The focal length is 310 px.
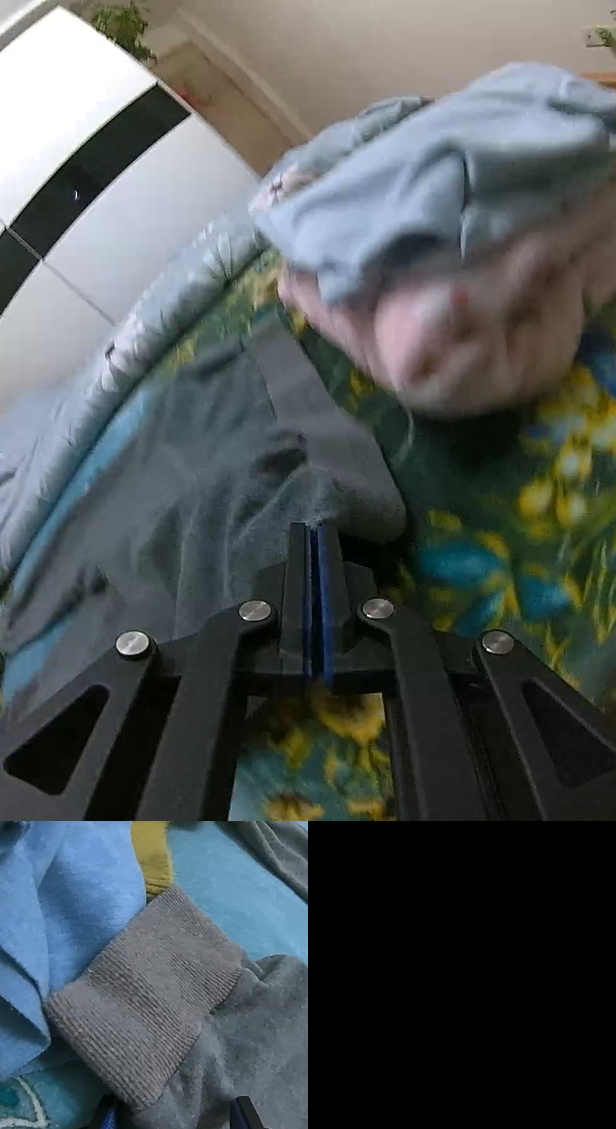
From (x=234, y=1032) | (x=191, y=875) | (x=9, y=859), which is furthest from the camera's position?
(x=191, y=875)

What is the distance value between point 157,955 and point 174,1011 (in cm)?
2.6

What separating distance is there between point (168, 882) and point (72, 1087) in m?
0.12

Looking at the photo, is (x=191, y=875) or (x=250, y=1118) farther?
(x=191, y=875)

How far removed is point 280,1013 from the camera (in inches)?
5.62

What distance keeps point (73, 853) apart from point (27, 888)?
0.04 meters

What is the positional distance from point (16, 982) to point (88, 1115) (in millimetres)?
62

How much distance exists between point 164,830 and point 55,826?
14.0 cm

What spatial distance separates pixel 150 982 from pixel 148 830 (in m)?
0.14

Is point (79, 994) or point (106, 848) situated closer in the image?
point (79, 994)

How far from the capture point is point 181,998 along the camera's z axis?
12.7cm

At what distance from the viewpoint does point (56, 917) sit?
0.407 ft

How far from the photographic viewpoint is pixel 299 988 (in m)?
0.15

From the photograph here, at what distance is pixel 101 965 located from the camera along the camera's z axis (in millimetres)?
116

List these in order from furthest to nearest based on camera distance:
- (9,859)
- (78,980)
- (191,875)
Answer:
1. (191,875)
2. (78,980)
3. (9,859)

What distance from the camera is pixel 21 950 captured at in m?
0.09

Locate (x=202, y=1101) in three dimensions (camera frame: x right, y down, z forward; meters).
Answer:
(0.019, 0.049, 0.113)

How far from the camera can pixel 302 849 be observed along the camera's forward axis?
29.6cm

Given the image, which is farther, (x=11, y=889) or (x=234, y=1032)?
(x=234, y=1032)

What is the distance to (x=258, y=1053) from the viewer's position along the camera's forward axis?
0.13 metres

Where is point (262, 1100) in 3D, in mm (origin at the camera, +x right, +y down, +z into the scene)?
(52, 59, 133)

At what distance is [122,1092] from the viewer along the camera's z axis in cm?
9.9

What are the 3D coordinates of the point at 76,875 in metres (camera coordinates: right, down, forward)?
(-0.033, -0.043, 0.124)
